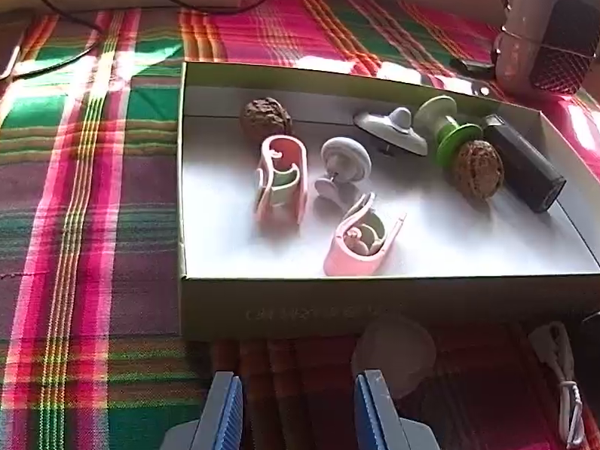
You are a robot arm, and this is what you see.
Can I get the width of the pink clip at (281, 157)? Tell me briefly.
I'd say 2.2 centimetres.
